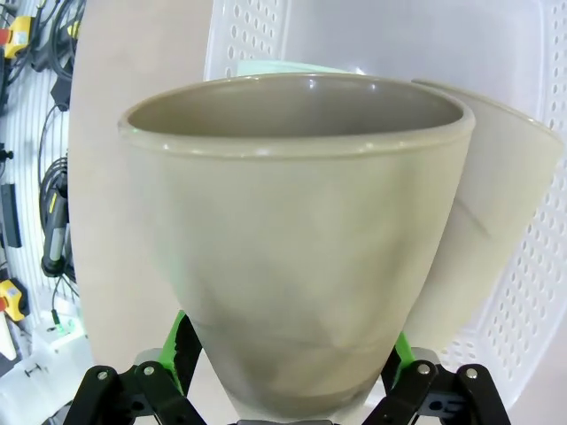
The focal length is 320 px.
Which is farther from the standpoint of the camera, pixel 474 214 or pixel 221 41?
pixel 221 41

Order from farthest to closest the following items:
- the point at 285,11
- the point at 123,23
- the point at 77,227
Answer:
the point at 77,227, the point at 123,23, the point at 285,11

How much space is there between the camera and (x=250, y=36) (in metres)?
0.167

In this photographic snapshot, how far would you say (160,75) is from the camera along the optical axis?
24.0 centimetres

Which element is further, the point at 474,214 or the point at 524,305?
the point at 524,305

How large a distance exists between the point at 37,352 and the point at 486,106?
2.292 ft

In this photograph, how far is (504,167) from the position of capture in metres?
0.101

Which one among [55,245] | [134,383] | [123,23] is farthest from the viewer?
[55,245]

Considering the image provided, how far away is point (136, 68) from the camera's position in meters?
0.245

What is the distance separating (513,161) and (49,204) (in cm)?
62.7

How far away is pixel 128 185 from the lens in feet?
0.883

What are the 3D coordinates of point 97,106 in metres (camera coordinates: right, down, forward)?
(-0.184, -0.115, 0.264)

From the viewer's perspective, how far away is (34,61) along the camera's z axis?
414 millimetres

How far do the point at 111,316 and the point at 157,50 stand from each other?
0.913 feet

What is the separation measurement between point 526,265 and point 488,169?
13.2 centimetres

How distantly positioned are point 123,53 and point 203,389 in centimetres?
34.1

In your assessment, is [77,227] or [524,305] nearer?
[524,305]

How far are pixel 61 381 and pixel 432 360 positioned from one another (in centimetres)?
60.7

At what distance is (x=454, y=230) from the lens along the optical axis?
119 mm

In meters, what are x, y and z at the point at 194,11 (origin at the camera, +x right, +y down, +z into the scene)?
(-0.075, -0.176, 0.220)

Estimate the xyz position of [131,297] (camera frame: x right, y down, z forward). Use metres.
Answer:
(-0.155, 0.075, 0.296)

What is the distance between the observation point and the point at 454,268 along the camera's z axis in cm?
12.5

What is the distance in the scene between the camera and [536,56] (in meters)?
0.158
